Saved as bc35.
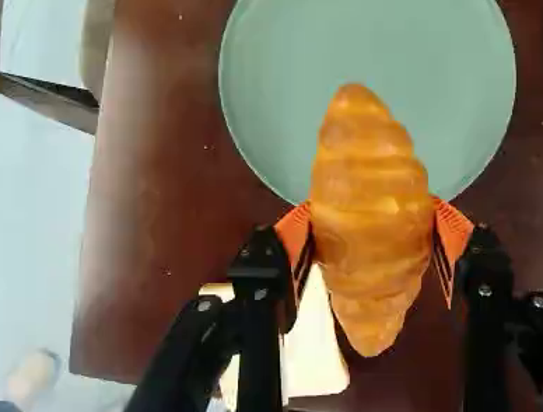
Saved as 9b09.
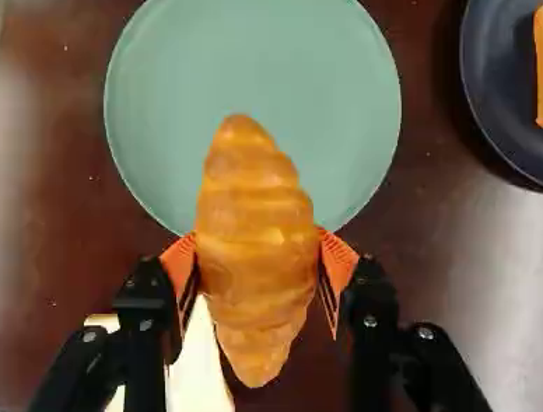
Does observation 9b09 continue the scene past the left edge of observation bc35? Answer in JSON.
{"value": "no"}
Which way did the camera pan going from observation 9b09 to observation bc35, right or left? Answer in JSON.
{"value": "left"}
